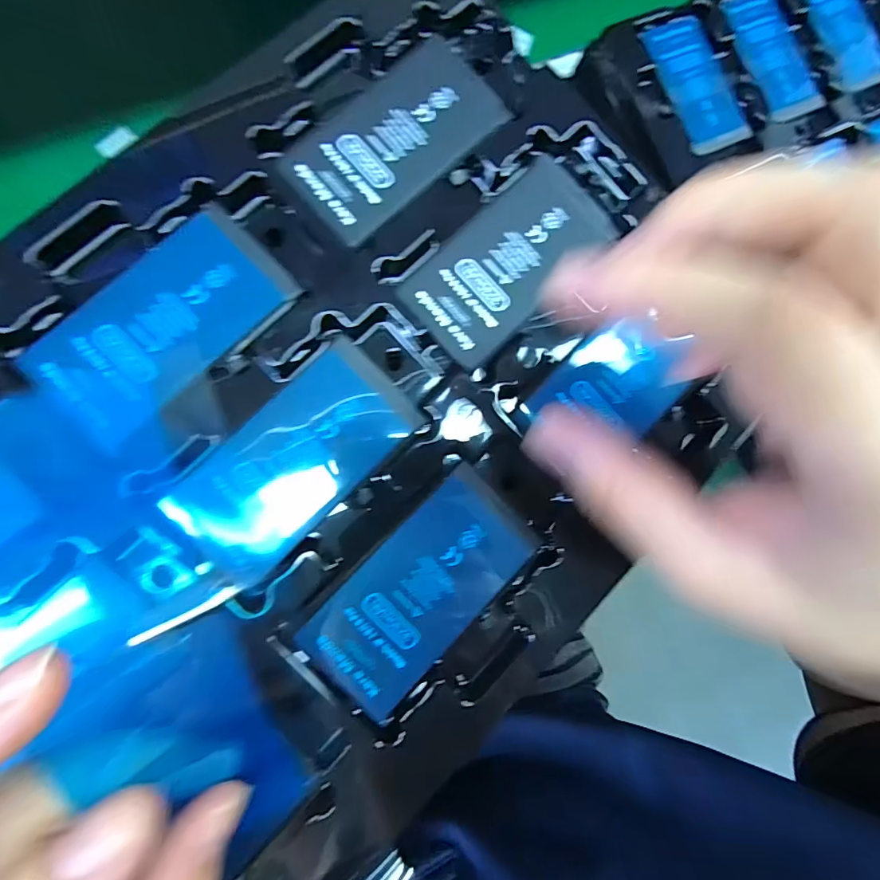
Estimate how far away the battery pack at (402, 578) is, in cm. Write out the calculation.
Edges: (504, 503), (334, 681)
Physical size ~ 8.7 cm
Size in the image = sqrt((504 - 334)**2 + (681 - 503)**2) = 246 px
Focal length ~ 470 px
Depth = focal length * physical size / size in the image = 470 * 8.7 / 246 = 16.6 cm
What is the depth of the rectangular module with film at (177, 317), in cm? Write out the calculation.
Edges: (58, 409), (257, 242)
Physical size ~ 8.7 cm
Size in the image = sqrt((257 - 58)**2 + (409 - 242)**2) = 260 px
Depth = focal length * physical size / size in the image = 470 * 8.7 / 260 = 15.7 cm
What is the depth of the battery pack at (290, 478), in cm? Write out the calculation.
Edges: (201, 550), (384, 374)
Physical size ~ 8.8 cm
Size in the image = sqrt((384 - 201)**2 + (550 - 374)**2) = 254 px
Depth = focal length * physical size / size in the image = 470 * 8.8 / 254 = 16.3 cm
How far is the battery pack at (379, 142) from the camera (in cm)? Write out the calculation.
Edges: (309, 209), (475, 72)
Physical size ~ 8.1 cm
Size in the image = sqrt((475 - 309)**2 + (209 - 72)**2) = 215 px
Depth = focal length * physical size / size in the image = 470 * 8.1 / 215 = 17.7 cm
